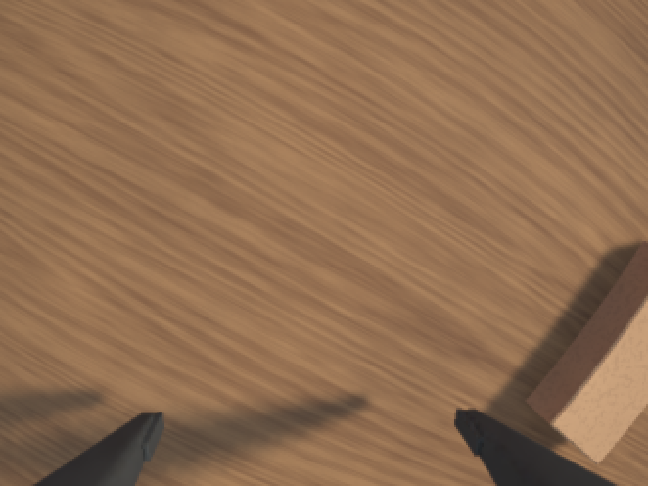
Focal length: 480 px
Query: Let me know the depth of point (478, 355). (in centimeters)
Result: Looks like 16.1 cm.
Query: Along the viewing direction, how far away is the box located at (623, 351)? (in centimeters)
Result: About 14.5 cm.
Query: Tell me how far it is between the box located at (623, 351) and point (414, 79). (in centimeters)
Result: Best guess: 11.6 cm.
